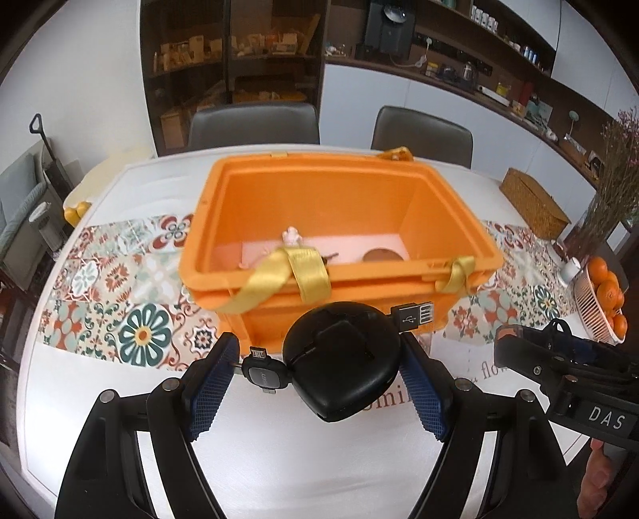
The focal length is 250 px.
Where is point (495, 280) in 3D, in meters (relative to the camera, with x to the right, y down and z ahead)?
(0.333, 0.016, 0.371)

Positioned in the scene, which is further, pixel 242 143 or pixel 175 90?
pixel 175 90

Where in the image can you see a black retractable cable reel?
(342,365)

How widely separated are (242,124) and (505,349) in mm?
727

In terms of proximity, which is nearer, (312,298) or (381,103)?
(312,298)

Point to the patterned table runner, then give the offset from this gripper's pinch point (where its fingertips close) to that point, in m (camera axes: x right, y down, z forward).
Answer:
(132, 288), offset (-0.284, -0.010, 0.170)

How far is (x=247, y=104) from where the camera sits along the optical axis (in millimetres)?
563

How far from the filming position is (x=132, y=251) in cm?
34.3

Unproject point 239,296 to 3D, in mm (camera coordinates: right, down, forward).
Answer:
(-51, 17, 156)

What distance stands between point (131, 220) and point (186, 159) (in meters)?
0.263

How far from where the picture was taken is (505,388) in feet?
0.816

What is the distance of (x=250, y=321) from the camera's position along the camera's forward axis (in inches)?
8.74

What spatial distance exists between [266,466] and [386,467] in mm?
128

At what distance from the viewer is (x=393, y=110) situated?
0.606m

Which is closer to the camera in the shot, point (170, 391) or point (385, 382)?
point (170, 391)

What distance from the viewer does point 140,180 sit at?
0.485 metres

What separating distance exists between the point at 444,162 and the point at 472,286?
0.671m

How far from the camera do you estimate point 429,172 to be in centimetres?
29.5

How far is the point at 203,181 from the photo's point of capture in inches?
18.95

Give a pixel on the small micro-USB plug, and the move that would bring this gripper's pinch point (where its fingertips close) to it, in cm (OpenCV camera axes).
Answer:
(260, 365), offset (-2.3, 0.5, -3.4)
